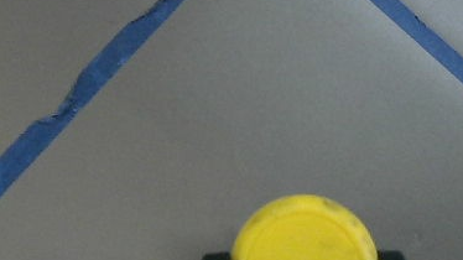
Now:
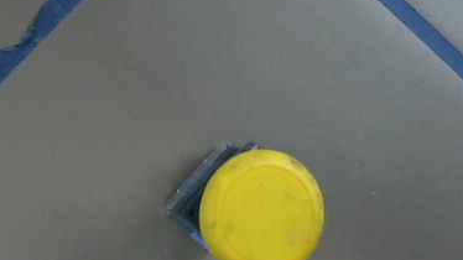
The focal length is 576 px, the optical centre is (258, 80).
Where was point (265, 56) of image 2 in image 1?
[315, 119]
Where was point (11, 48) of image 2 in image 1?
[49, 119]
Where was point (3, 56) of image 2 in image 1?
[40, 127]
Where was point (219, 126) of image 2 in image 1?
[268, 197]
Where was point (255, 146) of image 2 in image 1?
hidden
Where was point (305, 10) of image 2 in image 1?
[355, 69]
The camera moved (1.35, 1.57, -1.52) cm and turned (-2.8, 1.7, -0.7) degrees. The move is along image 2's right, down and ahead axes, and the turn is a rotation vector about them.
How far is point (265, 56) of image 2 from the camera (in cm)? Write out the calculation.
Match in image 1: (315, 119)
Lens distortion: small
Without the rotation = (315, 119) rotated by (2.8, -1.7, 0.7) degrees = (297, 91)
Shift in y = 91 - 56 = 35 px
Pixels from centre = 91 - 80 = 11 px
Depth = (focal length * move down - pixels from centre * move ahead) / shift = (576 * 1.57 - 11 * (-1.52)) / 35 = (904.32 - (-16.72)) / 35 = 921.04 / 35 = 26.3 cm
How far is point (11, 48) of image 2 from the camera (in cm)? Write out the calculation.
Match in image 1: (49, 119)
Lens distortion: small
Without the rotation = (49, 119) rotated by (2.8, -1.7, 0.7) degrees = (30, 88)
Shift in y = 88 - 48 = 40 px
Pixels from centre = 88 - 80 = 8 px
Depth = (focal length * move down - pixels from centre * move ahead) / shift = (576 * 1.57 - 8 * (-1.52)) / 40 = (904.32 - (-12.16)) / 40 = 916.48 / 40 = 22.9 cm
